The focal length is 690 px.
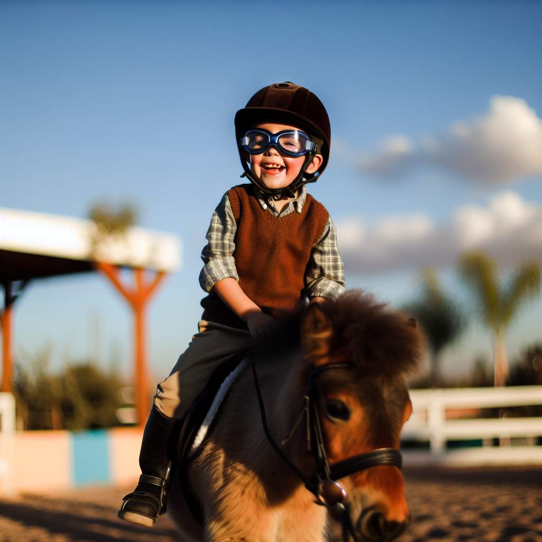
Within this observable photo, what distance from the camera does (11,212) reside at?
42.4 feet

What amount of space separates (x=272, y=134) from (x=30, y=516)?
7813mm

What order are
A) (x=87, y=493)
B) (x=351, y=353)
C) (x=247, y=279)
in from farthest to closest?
(x=87, y=493) → (x=247, y=279) → (x=351, y=353)

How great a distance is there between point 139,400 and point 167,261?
3061 mm

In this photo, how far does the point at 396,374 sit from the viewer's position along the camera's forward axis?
2225 millimetres

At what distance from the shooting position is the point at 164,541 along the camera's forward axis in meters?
7.23

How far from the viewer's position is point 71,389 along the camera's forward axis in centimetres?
1597

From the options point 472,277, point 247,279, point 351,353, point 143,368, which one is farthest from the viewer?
point 472,277

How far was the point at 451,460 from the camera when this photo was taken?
1509 centimetres

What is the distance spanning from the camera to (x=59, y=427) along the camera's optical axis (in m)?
15.9

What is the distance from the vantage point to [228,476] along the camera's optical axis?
2.64m

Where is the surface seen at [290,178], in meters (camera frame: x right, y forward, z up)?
(0.09, 3.25, 0.43)

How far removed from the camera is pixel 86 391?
16.4m

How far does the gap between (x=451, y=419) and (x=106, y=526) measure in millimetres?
15386

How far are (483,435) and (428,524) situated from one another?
28.9ft

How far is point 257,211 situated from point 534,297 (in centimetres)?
2369

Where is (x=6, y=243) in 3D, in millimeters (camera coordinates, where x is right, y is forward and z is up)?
(-4892, 12812, 514)

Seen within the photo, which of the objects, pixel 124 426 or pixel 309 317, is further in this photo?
pixel 124 426

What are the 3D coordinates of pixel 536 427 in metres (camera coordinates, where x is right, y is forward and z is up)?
(5.82, 15.14, -3.43)

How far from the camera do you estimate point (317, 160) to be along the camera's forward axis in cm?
346

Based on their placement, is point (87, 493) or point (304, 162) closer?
point (304, 162)

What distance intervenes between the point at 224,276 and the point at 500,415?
18097 millimetres

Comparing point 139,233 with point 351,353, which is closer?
point 351,353
